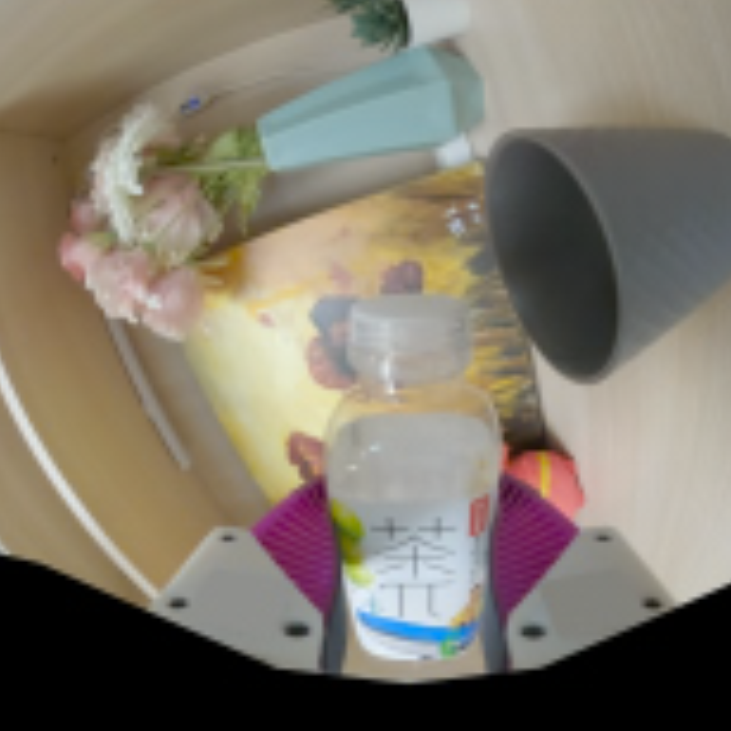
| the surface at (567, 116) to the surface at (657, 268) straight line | 195 millimeters. |
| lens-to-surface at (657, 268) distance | 85 millimeters. |
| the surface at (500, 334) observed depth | 435 millimeters. |
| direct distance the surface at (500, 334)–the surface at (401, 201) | 178 millimeters. |
